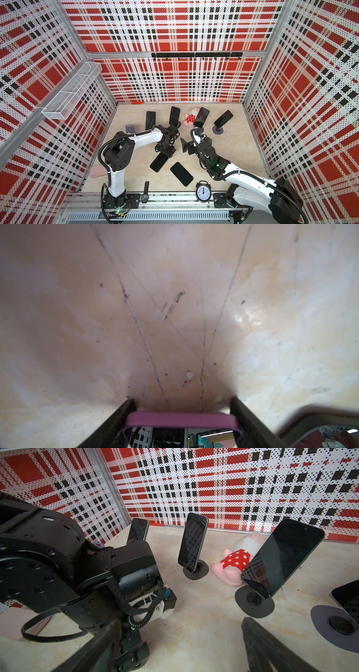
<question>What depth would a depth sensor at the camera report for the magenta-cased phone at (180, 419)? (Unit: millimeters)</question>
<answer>76 millimeters.</answer>
